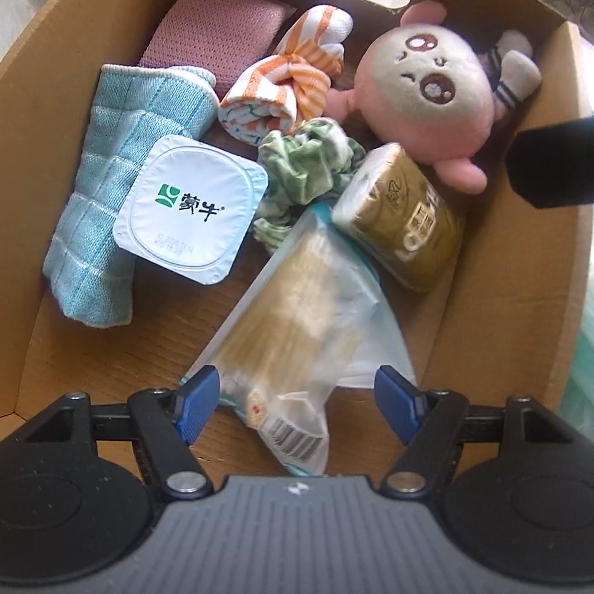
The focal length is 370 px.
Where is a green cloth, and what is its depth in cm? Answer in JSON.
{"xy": [308, 164], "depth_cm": 18.7}
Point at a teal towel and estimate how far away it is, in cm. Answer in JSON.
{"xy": [123, 186], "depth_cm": 17.3}
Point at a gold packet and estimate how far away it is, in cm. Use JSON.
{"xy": [403, 216], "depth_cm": 19.2}
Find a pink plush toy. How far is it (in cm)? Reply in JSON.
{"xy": [429, 92], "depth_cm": 17.7}
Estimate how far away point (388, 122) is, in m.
0.20
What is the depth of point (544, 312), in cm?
13.4
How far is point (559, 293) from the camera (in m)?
0.13
